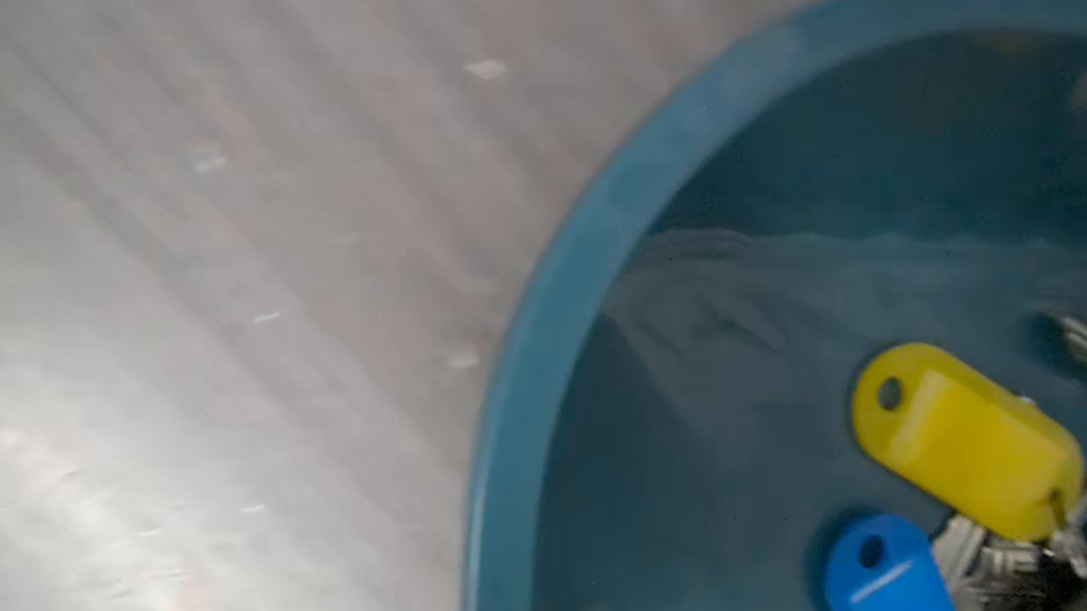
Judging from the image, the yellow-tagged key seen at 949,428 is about 49 mm long.
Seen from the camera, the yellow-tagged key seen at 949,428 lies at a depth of 149 mm.
